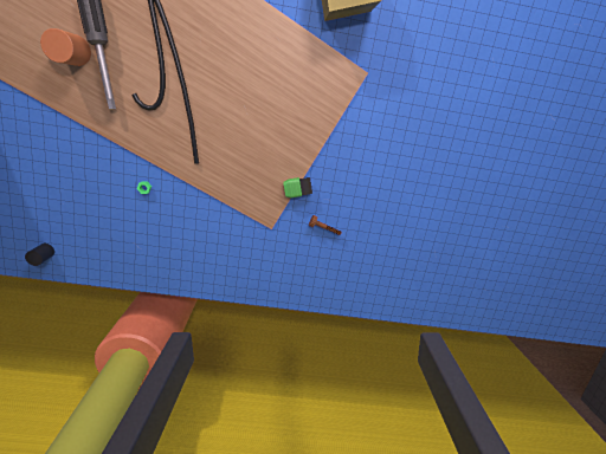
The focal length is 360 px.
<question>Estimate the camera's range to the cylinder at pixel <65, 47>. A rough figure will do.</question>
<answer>around 0.34 m</answer>
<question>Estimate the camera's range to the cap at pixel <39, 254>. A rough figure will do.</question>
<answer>around 0.41 m</answer>
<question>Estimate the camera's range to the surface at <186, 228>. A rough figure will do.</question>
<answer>around 0.44 m</answer>
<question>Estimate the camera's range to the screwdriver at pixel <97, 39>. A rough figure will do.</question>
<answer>around 0.35 m</answer>
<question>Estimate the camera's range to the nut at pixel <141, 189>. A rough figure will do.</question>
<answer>around 0.41 m</answer>
